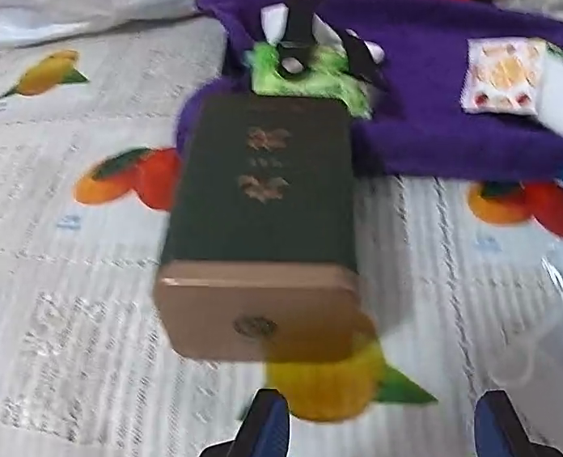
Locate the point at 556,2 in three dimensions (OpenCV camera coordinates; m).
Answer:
(0.263, -0.239, 0.409)

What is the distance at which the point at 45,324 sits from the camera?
0.235 metres

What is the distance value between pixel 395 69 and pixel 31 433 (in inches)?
13.80

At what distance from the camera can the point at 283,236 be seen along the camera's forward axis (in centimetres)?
19.2

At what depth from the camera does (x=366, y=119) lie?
28.1cm

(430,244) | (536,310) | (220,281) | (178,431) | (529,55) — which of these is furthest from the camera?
(529,55)

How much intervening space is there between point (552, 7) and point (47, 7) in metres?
0.485

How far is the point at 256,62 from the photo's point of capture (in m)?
0.308

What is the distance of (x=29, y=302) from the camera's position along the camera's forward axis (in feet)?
0.799

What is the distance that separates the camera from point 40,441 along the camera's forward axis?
0.194 metres

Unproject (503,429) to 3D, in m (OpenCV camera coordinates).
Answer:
(0.045, 0.042, 0.089)

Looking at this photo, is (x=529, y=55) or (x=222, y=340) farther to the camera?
(x=529, y=55)

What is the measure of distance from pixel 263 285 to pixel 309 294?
0.018 meters

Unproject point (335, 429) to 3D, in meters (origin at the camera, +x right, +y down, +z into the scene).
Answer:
(0.021, 0.086, 0.202)

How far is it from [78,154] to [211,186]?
160 mm

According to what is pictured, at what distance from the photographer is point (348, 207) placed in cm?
20.5

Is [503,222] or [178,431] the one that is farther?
[503,222]

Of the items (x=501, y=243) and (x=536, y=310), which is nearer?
(x=536, y=310)

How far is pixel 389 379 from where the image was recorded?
21.7cm

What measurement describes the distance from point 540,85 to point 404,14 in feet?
0.528

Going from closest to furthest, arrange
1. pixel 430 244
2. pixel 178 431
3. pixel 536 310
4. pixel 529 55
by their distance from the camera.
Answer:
pixel 178 431, pixel 536 310, pixel 430 244, pixel 529 55

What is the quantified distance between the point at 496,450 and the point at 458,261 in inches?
7.21

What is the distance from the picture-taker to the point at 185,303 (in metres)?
0.188
